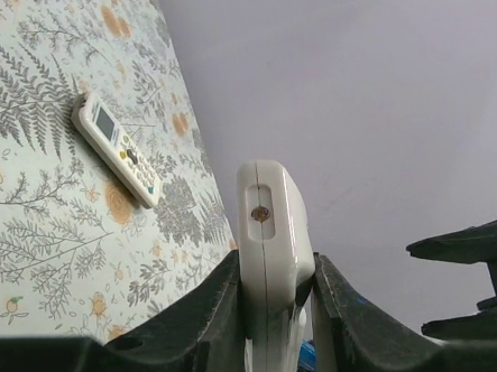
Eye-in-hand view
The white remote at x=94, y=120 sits 39.8 cm from the camera.
